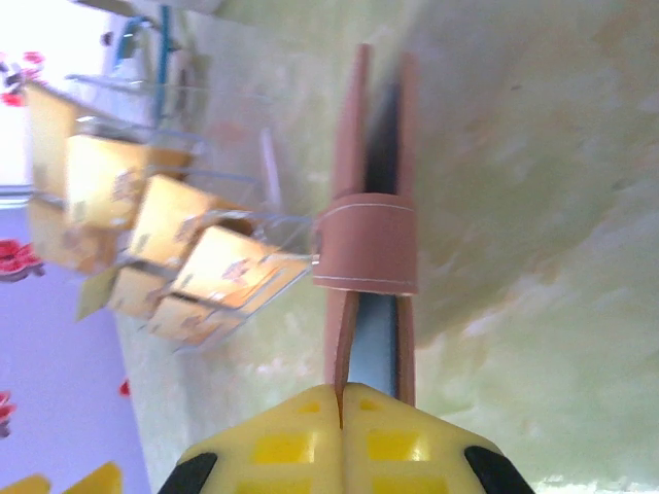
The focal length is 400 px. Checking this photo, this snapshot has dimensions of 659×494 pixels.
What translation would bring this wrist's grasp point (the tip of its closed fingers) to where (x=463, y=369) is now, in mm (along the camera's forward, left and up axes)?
(54, -47, -9)

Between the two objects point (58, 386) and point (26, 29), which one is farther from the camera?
point (58, 386)

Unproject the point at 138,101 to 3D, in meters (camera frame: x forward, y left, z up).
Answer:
(0.382, 0.187, 0.141)

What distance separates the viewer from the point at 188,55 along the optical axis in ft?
1.015

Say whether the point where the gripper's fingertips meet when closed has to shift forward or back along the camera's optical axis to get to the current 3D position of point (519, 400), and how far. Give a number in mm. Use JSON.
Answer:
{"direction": "forward", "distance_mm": 38}

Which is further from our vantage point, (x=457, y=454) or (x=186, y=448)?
(x=186, y=448)

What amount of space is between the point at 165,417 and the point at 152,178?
436 mm

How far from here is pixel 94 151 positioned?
186mm

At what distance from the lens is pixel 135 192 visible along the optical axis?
0.220 meters

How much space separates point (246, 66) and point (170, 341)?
1.064 ft

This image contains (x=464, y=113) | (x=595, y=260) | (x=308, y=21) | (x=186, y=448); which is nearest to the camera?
(x=595, y=260)

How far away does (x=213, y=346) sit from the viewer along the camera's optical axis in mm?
346

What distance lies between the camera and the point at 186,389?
42.4cm

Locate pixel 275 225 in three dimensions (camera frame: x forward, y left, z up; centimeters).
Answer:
(20.4, 2.9, 1.1)

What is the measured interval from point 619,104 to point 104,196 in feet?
0.755

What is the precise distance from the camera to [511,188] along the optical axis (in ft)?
0.412

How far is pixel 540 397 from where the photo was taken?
12.6 centimetres

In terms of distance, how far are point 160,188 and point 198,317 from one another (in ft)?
0.432

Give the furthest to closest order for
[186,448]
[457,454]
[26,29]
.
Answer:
[26,29] → [186,448] → [457,454]

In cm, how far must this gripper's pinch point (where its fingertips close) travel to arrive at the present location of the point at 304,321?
13.7

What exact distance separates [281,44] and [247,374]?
0.728 feet

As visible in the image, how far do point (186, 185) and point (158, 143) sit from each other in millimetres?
29

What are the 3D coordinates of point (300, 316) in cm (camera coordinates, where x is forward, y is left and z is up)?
(23.0, 1.9, -4.0)

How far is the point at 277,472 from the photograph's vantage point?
5.9 cm

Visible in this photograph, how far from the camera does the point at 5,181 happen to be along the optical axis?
744 mm

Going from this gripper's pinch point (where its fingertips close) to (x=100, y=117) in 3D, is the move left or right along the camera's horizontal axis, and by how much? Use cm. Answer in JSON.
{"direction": "left", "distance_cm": 10.6}

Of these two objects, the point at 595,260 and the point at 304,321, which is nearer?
the point at 595,260
